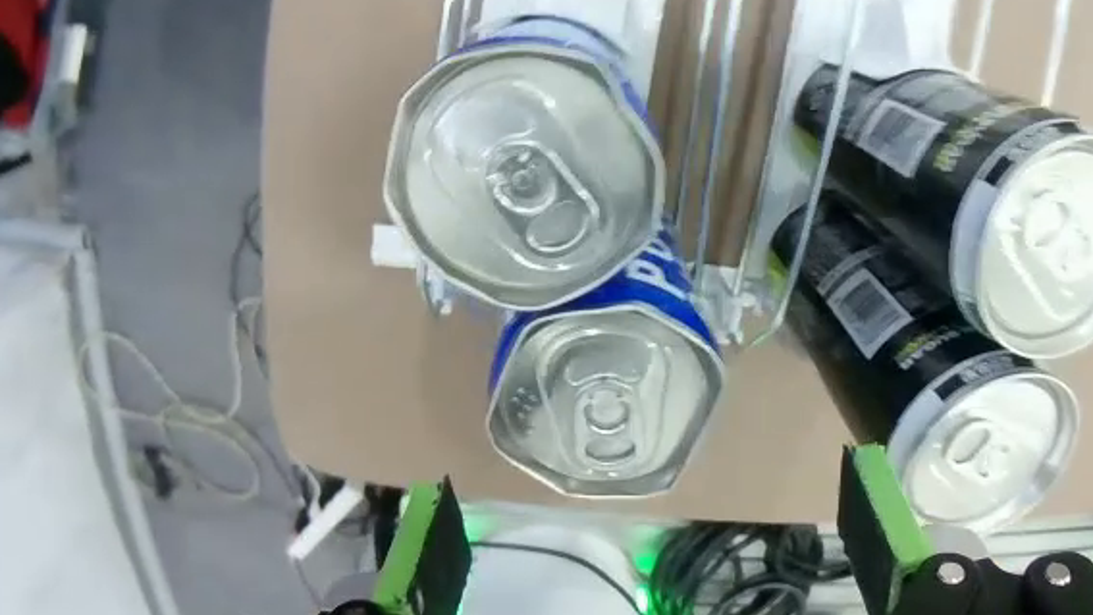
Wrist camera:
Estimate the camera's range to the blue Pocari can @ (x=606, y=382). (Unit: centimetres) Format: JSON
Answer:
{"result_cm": 14.4}
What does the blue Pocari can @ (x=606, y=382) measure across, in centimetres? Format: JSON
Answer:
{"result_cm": 5.3}
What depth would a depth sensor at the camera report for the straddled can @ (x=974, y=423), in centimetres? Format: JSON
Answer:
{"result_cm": 15.3}
